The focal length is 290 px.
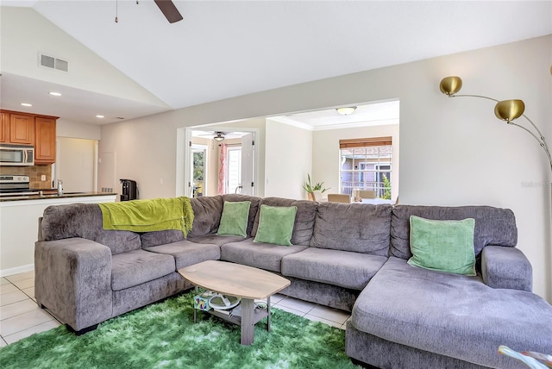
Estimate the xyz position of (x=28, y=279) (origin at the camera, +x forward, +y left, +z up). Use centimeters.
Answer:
(328, 283, -109)

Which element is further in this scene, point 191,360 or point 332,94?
point 332,94

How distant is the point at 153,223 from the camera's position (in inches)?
124

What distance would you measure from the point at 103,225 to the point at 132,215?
276 millimetres

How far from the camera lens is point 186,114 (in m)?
5.06

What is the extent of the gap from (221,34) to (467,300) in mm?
3343

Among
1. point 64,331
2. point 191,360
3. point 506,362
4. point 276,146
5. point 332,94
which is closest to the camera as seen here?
point 506,362

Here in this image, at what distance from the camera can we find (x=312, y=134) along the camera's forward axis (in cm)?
741

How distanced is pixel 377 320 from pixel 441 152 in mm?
2027

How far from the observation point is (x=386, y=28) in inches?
106

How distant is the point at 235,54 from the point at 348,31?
1.41 m

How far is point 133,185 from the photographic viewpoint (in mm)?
5867

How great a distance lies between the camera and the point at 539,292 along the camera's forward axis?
2578 mm

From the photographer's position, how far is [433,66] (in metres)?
2.93

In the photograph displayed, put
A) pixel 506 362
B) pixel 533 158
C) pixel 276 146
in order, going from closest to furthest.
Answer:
pixel 506 362, pixel 533 158, pixel 276 146

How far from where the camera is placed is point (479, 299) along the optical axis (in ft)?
5.75

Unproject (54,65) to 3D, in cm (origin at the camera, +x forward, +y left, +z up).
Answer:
(364, 281, 152)

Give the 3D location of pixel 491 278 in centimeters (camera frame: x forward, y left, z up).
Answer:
(200, -150, -65)

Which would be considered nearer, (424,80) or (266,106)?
(424,80)

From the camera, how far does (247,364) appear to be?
5.87 ft

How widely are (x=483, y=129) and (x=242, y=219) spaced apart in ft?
9.07

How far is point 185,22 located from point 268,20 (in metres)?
0.98
